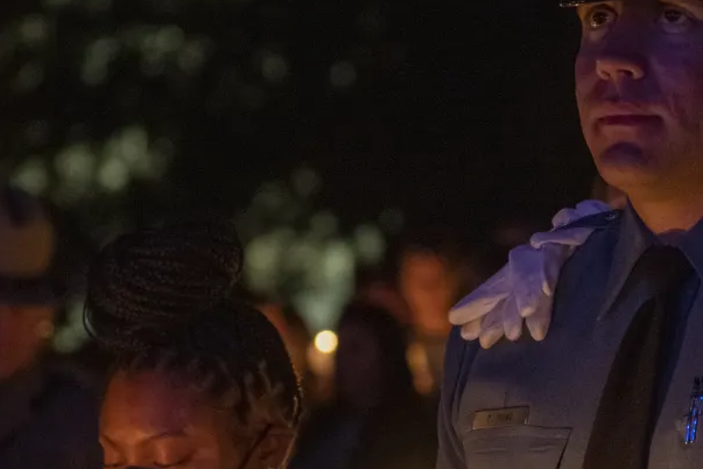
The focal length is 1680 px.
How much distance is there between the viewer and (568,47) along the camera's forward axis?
30.5 meters

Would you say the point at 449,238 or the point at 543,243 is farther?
the point at 449,238

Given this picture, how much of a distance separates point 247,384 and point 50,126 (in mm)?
33947

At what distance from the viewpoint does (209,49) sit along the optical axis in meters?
38.8

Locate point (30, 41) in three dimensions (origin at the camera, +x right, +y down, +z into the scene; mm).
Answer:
(-6953, -4190, 37329)

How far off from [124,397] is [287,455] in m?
0.46

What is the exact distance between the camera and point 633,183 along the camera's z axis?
3094 mm

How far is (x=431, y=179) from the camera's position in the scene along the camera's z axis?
3232cm

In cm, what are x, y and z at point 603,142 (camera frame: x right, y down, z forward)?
(46, -17, 309)

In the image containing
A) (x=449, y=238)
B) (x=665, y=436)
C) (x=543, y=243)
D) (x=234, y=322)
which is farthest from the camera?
(x=449, y=238)

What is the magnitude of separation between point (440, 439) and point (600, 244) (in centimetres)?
52

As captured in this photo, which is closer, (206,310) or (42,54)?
(206,310)

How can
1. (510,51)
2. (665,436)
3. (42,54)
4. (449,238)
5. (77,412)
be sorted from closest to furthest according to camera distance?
(665,436) < (77,412) < (449,238) < (510,51) < (42,54)

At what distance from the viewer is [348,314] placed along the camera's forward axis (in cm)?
811

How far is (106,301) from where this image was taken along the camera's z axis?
14.5ft

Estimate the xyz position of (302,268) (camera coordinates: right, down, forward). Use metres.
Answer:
(-1.09, 0.77, 37.93)

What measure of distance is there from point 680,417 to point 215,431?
5.30ft

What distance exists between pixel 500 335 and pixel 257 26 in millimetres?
34980

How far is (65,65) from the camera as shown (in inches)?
1496

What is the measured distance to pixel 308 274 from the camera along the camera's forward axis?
38016 mm

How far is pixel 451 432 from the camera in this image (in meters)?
3.40

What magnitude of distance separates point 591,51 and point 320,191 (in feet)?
108

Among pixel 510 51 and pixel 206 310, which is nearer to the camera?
pixel 206 310
